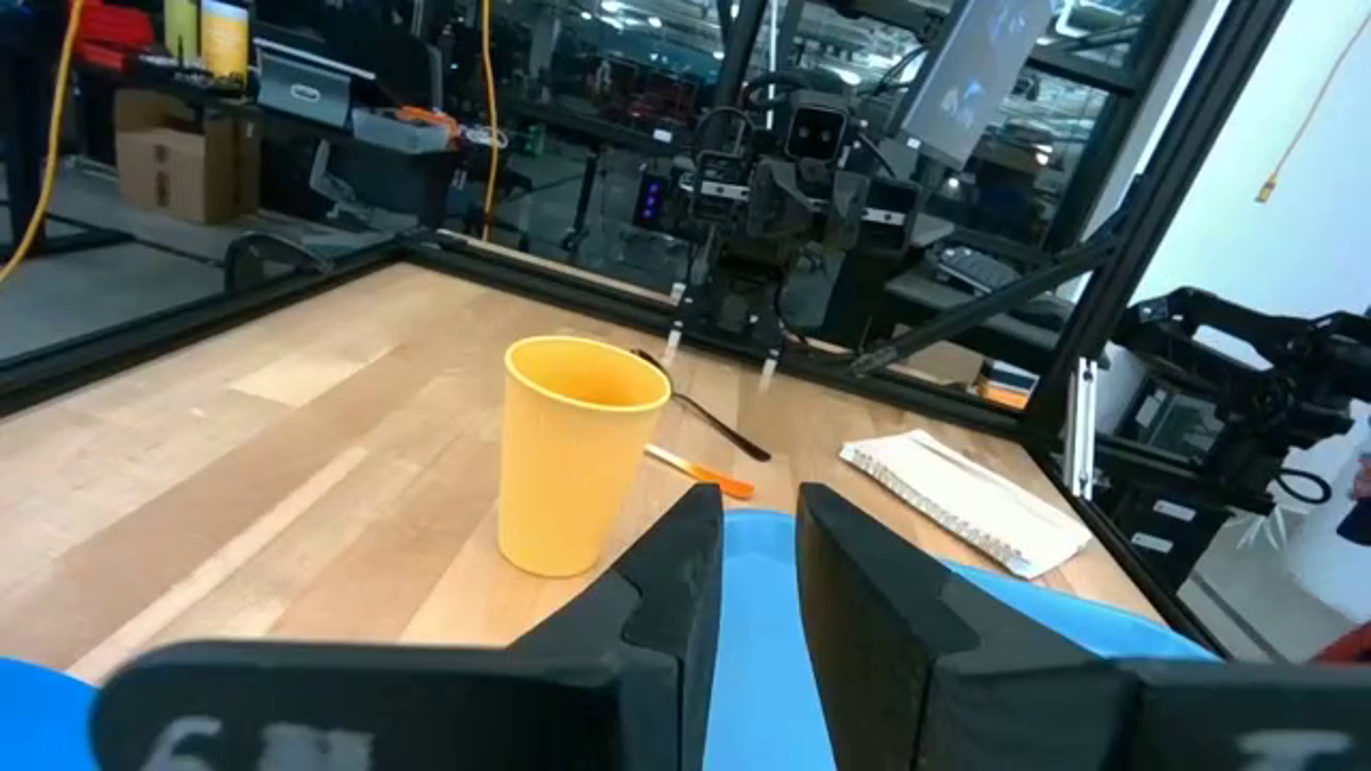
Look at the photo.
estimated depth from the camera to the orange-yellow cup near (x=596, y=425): 32.4 centimetres.
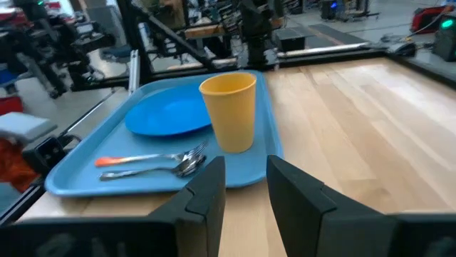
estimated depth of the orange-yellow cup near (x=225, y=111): 31.6 centimetres.
